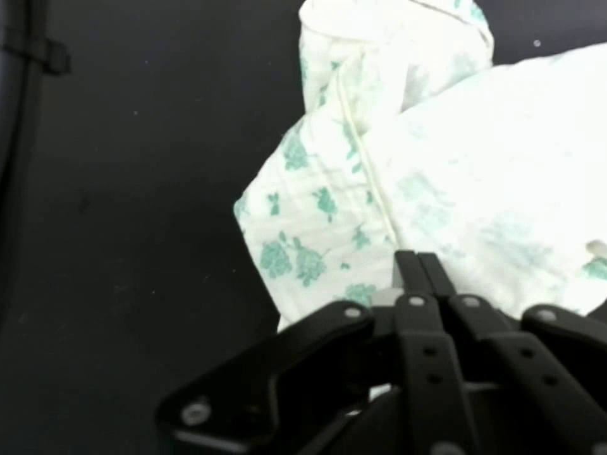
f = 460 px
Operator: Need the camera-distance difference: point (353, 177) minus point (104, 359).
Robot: -7.9 cm
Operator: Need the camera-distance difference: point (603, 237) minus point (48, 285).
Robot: -8.6 cm
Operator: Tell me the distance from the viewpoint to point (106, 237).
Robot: 23.2 cm
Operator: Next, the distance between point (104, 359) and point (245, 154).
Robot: 13.8 cm
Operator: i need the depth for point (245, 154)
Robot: 21.2 cm
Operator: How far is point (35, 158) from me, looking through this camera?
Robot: 22.3 cm
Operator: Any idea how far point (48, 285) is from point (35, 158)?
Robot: 6.5 cm
